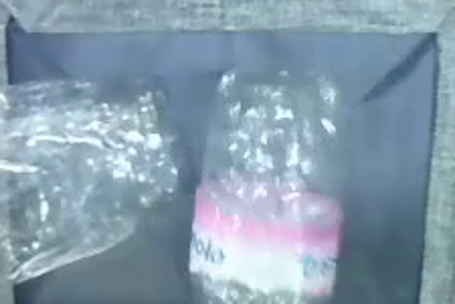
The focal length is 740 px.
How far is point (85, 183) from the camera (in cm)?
30.5
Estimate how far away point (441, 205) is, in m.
0.34
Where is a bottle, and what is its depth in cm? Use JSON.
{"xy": [267, 211], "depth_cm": 30.0}
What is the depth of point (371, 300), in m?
0.35
